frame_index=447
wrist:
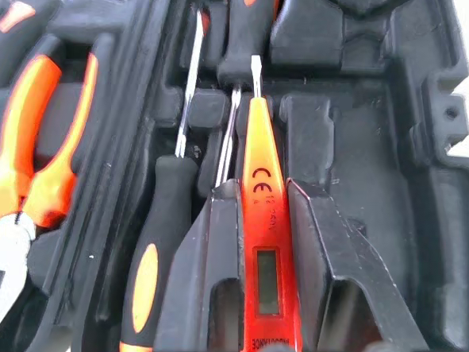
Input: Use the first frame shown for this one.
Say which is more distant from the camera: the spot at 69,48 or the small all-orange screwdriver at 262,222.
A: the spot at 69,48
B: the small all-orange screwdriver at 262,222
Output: A
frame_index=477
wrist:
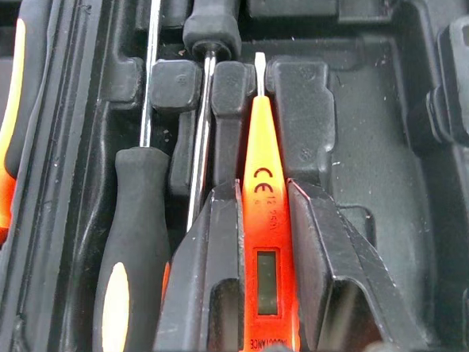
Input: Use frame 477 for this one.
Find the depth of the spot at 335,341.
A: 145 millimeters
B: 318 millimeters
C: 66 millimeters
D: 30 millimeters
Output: C
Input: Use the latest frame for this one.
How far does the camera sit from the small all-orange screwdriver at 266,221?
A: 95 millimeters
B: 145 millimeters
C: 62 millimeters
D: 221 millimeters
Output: A
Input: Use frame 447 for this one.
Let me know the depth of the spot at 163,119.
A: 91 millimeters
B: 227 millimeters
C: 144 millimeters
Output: C
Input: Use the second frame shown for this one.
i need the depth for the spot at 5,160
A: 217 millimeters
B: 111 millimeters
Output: B
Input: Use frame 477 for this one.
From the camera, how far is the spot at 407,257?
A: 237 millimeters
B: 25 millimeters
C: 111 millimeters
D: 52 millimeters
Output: C
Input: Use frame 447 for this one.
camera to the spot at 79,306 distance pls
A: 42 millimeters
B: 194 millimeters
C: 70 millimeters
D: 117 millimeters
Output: D
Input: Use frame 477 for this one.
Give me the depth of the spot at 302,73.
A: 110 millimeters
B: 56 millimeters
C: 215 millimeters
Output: A
